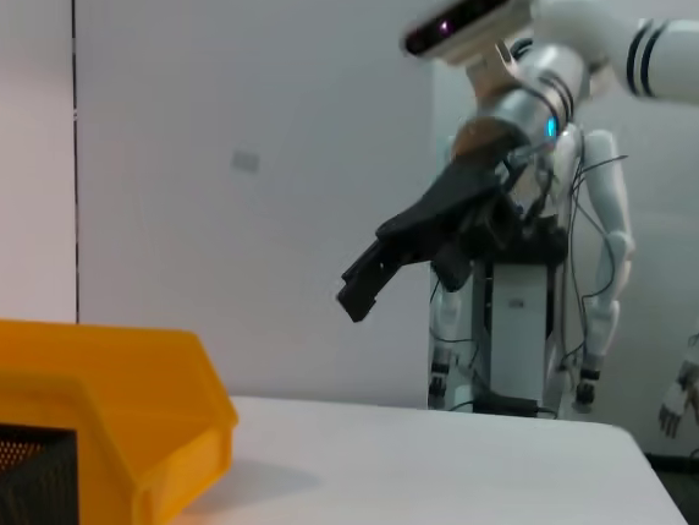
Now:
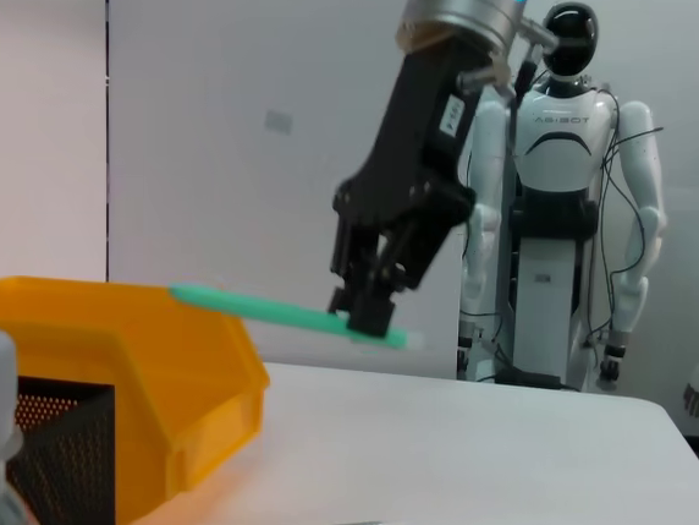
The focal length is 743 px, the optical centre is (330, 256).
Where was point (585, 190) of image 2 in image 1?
[555, 216]
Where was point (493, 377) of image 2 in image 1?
[470, 402]
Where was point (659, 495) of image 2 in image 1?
[624, 521]
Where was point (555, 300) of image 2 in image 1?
[529, 325]
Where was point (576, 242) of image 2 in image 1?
[547, 268]
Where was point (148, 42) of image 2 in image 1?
[116, 81]
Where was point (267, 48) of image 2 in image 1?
[234, 86]
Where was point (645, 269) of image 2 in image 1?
[616, 293]
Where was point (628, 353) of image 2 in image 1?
[603, 375]
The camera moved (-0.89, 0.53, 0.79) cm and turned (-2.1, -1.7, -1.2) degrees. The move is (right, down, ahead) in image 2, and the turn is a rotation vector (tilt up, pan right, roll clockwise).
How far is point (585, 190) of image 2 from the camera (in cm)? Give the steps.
Match in image 1: (555, 216)
Lens distortion: small
Without the rotation = (555, 216) rotated by (2.1, 1.7, 1.2) degrees = (581, 193)
Disparity in x = 581 - 585 = -4 px, too small to triangulate
Depth by eye ≈ 224.7 cm
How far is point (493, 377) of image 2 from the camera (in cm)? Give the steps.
Match in image 1: (470, 402)
Lens distortion: small
Without the rotation = (470, 402) rotated by (2.1, 1.7, 1.2) degrees = (489, 378)
Disparity in x = 489 - 493 = -4 px, too small to triangulate
Depth by eye ≈ 249.4 cm
